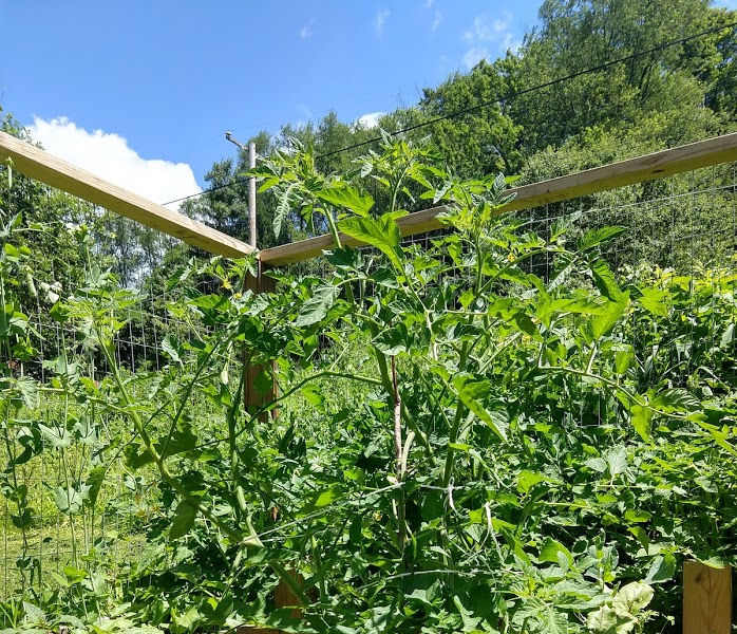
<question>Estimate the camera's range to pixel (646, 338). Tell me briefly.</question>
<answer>Roughly 8.2 ft.</answer>
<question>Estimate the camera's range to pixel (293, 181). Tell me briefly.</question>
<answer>Roughly 5.5 ft.</answer>
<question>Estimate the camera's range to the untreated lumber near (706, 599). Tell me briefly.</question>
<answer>Roughly 5.4 ft.</answer>
